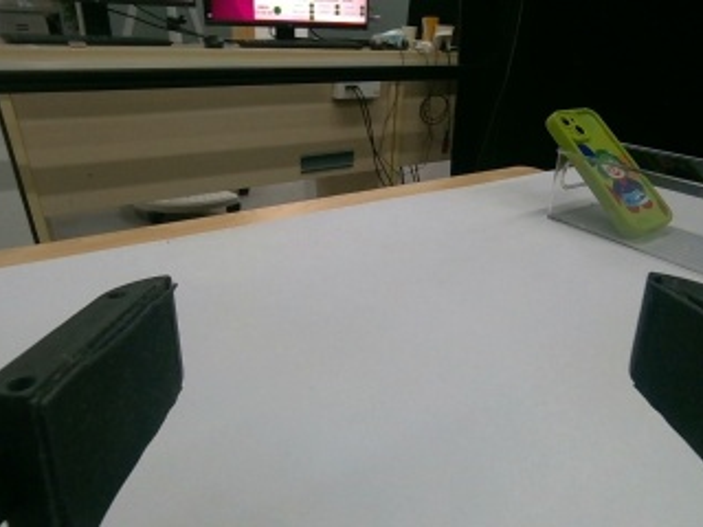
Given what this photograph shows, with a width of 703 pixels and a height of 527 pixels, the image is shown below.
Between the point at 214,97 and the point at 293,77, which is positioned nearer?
the point at 293,77

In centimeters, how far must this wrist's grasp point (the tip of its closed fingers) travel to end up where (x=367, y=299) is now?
23.5

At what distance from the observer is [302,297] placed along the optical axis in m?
0.348

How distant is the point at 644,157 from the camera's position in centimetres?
49.2

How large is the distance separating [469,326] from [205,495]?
192 millimetres

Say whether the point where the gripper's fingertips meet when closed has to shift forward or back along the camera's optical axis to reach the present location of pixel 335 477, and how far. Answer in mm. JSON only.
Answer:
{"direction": "forward", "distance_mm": 93}

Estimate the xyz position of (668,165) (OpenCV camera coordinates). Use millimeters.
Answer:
(317, -98, 471)

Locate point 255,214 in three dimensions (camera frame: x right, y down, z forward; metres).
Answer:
(-0.112, -0.058, 0.560)

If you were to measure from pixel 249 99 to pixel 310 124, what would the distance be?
0.227 m

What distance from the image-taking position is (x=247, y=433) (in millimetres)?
228

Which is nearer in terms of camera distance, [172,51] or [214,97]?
[172,51]

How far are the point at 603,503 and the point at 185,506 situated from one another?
0.563 feet

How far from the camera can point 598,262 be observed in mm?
413

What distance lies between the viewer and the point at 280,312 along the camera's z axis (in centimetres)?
32.9

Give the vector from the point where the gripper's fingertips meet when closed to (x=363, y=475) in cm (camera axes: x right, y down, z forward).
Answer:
(-0.5, 8.5, 9.4)

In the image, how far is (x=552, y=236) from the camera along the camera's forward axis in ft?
1.531

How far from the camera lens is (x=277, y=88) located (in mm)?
1490

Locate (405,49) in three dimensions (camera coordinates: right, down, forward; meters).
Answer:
(0.195, -0.777, 1.722)

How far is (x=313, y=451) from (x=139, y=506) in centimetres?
7.4

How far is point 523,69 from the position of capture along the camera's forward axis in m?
1.394

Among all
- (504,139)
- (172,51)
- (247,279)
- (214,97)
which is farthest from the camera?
(504,139)

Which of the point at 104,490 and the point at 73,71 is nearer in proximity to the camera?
the point at 104,490

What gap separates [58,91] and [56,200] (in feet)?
1.539

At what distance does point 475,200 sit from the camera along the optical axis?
0.562 meters

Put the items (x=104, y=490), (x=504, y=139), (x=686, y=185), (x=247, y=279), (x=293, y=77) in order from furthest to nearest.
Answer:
(x=504, y=139), (x=293, y=77), (x=686, y=185), (x=247, y=279), (x=104, y=490)

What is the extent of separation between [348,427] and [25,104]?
4.392 ft

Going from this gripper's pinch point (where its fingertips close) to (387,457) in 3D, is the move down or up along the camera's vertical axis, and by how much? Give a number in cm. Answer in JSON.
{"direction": "down", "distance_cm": 8.1}
